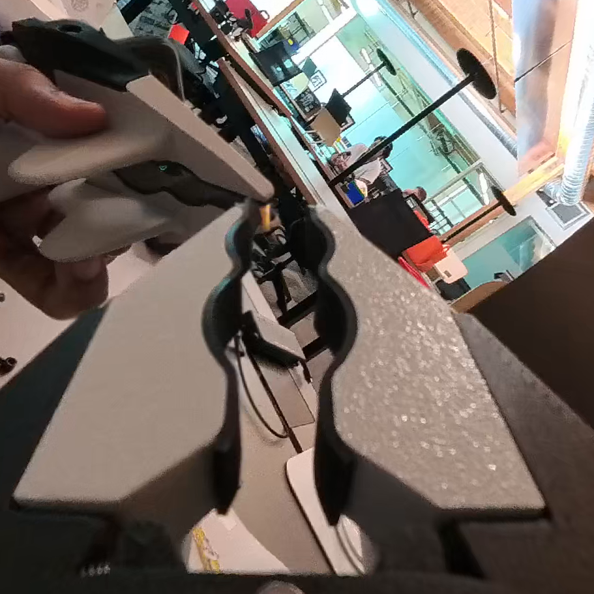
further back: the surface at 163,139 or the surface at 143,194 = The surface at 143,194.
nearest to cam (the surface at 209,227|the surface at 64,161) = The surface at 209,227.
viewer distance to the surface at 172,0 = 2.56 metres.
lens-to-surface at 482,370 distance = 0.08 metres.
depth reading for the surface at 81,92 = 0.18 metres.
d(the surface at 64,161, the surface at 209,227) = 0.07 metres.
measured distance the surface at 143,194 to the surface at 163,139 = 0.04 metres.
